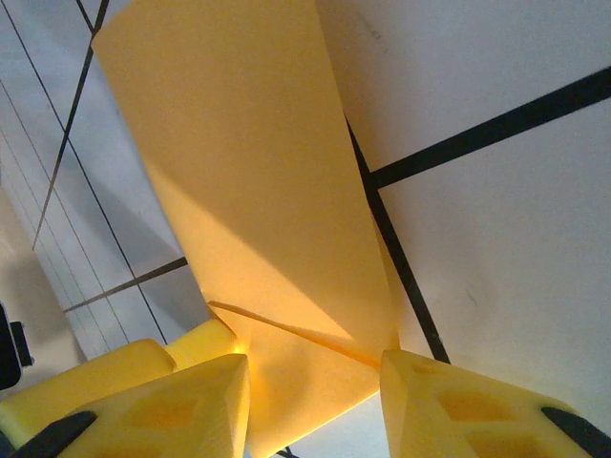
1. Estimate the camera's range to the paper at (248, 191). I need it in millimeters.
112
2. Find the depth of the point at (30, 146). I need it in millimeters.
315
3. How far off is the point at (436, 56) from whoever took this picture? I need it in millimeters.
65
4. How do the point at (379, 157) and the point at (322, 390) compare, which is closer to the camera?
point at (379, 157)
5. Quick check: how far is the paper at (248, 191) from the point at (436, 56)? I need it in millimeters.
64
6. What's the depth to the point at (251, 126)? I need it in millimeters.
100
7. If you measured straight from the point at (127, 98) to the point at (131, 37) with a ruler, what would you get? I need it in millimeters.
24
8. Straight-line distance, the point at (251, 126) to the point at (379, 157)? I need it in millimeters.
38
